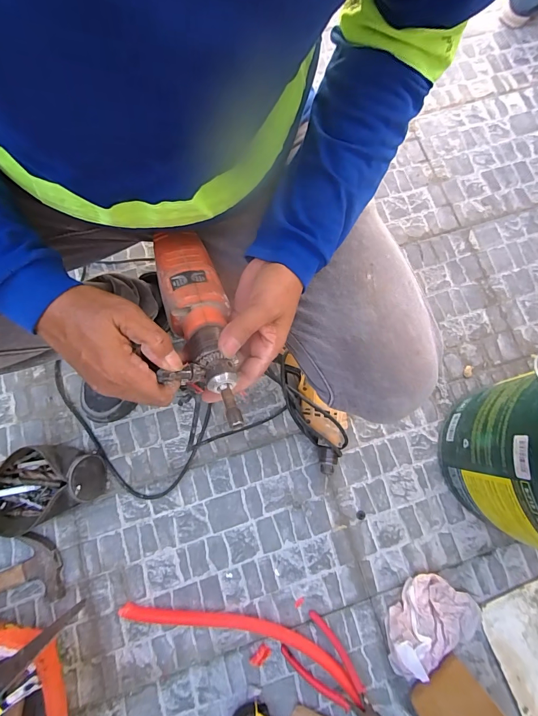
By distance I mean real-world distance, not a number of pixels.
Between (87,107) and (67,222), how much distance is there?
202 mm

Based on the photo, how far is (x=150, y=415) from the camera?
2.159 feet

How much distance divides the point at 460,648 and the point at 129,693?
1.800 feet

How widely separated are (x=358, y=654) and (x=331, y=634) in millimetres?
56

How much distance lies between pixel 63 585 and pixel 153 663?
0.196 metres

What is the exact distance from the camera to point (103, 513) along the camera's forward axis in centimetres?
61.9

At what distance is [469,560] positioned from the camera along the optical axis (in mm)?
620

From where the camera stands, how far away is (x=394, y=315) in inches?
14.20

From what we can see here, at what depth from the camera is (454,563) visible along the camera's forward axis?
61.9 centimetres

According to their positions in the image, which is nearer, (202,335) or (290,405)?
(202,335)

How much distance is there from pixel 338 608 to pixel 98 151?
70.9 centimetres

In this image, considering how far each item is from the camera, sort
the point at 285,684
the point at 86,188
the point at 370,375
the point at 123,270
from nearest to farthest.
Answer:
1. the point at 86,188
2. the point at 370,375
3. the point at 285,684
4. the point at 123,270

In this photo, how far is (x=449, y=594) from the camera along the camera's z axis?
582mm

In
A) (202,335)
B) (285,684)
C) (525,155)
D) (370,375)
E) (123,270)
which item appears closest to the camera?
(202,335)

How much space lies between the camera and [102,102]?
0.183 meters

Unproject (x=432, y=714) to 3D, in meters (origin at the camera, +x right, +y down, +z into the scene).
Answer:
(0.242, 0.527, 0.516)

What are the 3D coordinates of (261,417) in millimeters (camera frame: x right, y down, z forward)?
(-13, 114, 664)

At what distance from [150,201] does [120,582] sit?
62.1cm

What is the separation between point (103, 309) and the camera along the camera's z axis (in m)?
0.262

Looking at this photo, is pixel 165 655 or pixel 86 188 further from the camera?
pixel 165 655

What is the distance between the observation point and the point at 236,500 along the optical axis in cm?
63.0

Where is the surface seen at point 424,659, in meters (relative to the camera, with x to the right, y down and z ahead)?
(0.245, 0.476, 0.551)

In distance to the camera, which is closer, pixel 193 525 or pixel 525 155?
pixel 193 525
